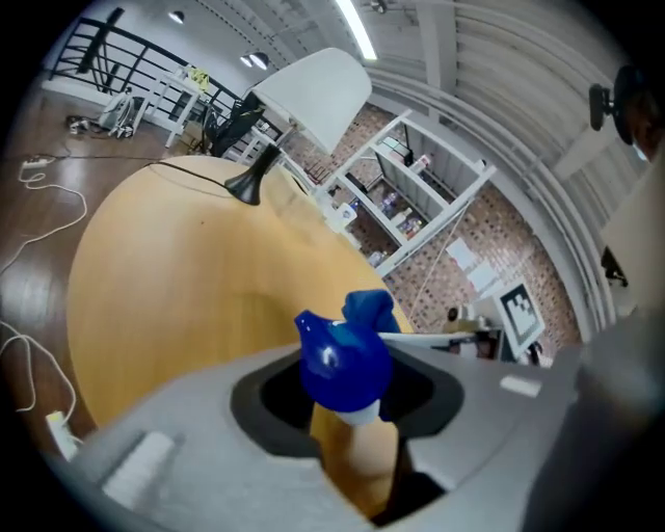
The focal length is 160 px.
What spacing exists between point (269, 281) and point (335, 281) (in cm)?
20.0

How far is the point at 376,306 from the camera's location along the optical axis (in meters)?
0.140

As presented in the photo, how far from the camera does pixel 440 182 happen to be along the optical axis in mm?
1419

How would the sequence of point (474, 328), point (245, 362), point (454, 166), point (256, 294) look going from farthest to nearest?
point (454, 166) > point (256, 294) > point (474, 328) > point (245, 362)

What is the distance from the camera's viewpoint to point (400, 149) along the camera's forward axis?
1113 mm

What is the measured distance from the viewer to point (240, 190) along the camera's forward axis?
293 mm

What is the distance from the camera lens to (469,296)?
129.7 cm

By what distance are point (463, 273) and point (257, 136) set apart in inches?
108.43

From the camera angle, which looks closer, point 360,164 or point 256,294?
point 256,294

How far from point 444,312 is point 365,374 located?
1.750 metres

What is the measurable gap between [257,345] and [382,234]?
1.728m

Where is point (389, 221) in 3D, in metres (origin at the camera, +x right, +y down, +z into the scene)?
(0.375, -0.313, 1.136)

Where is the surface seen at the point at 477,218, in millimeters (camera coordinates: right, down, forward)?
(1426, -461, 1280)

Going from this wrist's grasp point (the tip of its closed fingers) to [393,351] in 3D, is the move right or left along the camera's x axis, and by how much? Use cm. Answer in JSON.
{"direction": "right", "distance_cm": 2.6}

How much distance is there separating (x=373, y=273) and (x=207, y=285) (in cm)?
73.7

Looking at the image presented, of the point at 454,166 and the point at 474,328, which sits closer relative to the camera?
the point at 474,328

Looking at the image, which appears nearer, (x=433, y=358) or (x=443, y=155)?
(x=433, y=358)

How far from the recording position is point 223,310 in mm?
139

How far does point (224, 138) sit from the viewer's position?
1339 mm

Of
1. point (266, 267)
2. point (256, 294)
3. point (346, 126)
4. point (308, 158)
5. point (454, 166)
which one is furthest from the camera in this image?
point (308, 158)

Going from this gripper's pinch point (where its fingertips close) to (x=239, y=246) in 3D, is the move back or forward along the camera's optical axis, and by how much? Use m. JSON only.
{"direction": "forward", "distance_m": 0.107}

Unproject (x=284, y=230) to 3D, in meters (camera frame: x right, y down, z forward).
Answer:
(-0.137, -0.082, 0.370)

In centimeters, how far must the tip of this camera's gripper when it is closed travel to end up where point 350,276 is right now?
40.0

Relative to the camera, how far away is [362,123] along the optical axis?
6.135ft

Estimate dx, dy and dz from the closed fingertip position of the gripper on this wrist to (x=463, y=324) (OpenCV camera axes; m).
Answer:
(0.125, 0.013, 0.026)

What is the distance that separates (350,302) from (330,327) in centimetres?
6.6

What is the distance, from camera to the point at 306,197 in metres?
0.406
